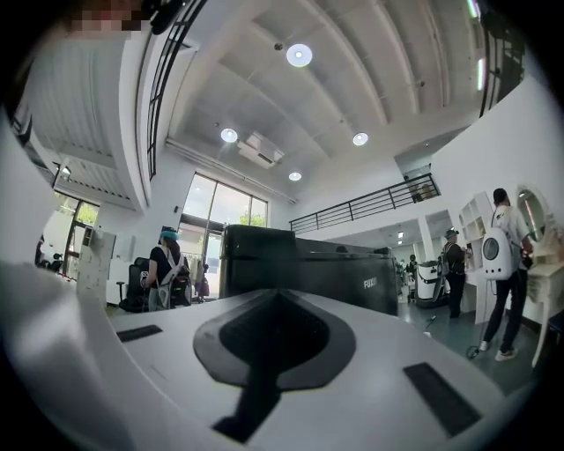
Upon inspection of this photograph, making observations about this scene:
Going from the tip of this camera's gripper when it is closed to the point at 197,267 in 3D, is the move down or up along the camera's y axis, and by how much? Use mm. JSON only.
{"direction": "down", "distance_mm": 1298}

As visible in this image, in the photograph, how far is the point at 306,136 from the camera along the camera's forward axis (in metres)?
5.227

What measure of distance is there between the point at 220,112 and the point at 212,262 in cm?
569.3

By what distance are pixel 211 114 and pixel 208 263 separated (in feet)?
18.463

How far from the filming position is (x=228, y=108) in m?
3.817

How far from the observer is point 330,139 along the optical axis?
537.2 centimetres

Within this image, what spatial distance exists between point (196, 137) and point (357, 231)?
7.514 m

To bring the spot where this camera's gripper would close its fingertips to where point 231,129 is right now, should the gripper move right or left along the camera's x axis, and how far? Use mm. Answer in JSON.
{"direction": "left", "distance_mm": 1650}

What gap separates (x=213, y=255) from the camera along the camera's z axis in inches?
183.27

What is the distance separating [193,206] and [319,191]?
575.6cm

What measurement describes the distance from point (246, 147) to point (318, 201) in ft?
13.581

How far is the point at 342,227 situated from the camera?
517.0 centimetres

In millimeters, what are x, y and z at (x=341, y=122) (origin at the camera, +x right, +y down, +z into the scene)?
(2362, -3964, 4205)

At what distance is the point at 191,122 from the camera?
3930 millimetres

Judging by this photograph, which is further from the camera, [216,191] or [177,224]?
[216,191]

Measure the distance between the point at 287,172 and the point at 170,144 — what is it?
565.4 cm

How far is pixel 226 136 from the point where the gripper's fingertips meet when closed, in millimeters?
5274

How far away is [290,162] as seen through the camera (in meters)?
6.536

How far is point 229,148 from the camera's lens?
16.705ft

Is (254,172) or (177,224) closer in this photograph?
(177,224)

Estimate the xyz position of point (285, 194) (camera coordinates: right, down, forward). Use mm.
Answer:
(223, -1632, 7122)

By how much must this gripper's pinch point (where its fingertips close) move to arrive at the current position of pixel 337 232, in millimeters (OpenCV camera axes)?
(2341, 274, 5191)

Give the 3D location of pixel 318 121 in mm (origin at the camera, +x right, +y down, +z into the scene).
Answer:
(1550, -4223, 4604)

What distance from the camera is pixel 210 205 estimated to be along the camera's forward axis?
195.27 inches
